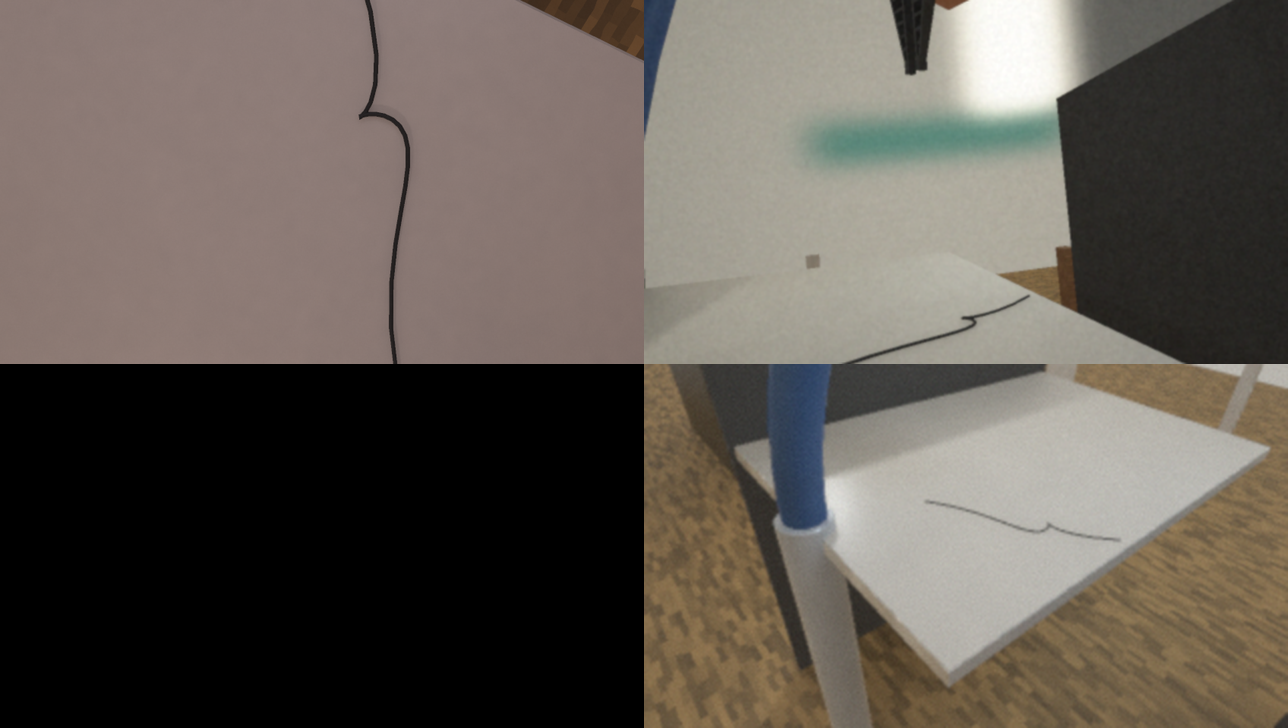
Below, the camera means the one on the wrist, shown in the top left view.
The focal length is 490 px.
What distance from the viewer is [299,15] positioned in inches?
13.85

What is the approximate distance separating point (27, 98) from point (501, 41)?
35.6 centimetres

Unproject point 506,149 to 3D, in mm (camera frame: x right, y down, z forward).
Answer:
(134, -24, 358)

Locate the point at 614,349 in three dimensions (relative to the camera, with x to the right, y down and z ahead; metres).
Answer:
(0.225, 0.129, 0.380)

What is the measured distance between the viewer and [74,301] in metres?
0.411

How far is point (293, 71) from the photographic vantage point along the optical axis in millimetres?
360

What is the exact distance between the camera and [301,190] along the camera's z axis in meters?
0.377

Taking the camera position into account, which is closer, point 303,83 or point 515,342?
point 303,83

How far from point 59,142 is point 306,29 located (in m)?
0.212

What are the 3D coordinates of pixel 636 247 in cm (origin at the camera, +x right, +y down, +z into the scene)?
(23.2, 4.8, 36.4)

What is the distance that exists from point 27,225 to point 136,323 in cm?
11.9

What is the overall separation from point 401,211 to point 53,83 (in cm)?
28.1

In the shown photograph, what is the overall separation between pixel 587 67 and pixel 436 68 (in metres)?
0.103

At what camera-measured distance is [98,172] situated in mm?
388

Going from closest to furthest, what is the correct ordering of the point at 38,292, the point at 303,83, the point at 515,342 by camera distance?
the point at 303,83 < the point at 515,342 < the point at 38,292

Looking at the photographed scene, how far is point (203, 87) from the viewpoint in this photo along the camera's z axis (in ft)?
1.206

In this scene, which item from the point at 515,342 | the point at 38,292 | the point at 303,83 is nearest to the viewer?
the point at 303,83

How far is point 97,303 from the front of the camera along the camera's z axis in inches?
16.14

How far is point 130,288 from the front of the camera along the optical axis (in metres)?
0.405

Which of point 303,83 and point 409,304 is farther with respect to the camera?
point 409,304

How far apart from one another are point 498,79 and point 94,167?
312 millimetres

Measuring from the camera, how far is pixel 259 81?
36.3 centimetres
